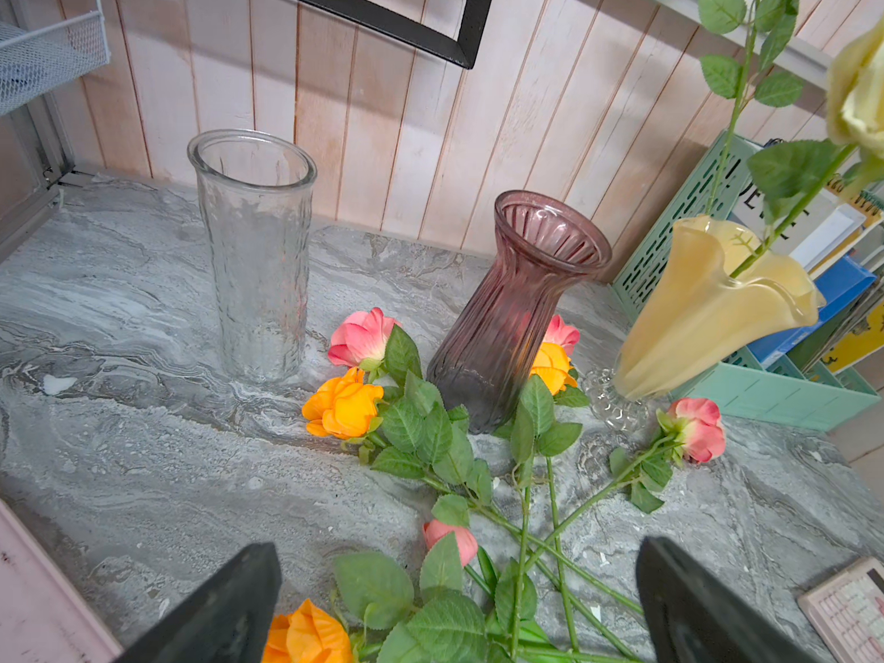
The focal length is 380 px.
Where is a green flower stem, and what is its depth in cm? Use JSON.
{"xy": [567, 604], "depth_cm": 31.3}
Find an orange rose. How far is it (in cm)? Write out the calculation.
Position in the image: (340, 410)
Edge pixels: (320, 388), (368, 429)
Size in pixels = sqrt((368 - 320)^2 + (429 - 388)^2) = 63 px
Real size: about 5.3 cm
Distance = focal length * real size / size in pixels = 380 * 5.3 / 63 = 32.0 cm
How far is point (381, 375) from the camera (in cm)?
40.4
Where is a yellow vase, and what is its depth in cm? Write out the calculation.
Position in the image: (707, 313)
Edge pixels: (672, 242), (725, 356)
Size in pixels = sqrt((725 - 672)^2 + (356 - 242)^2) = 126 px
Real size: about 11.5 cm
Distance = focal length * real size / size in pixels = 380 * 11.5 / 126 = 34.7 cm
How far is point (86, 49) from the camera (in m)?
0.370
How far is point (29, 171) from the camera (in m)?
0.428
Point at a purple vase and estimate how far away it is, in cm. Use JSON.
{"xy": [499, 363], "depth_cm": 33.9}
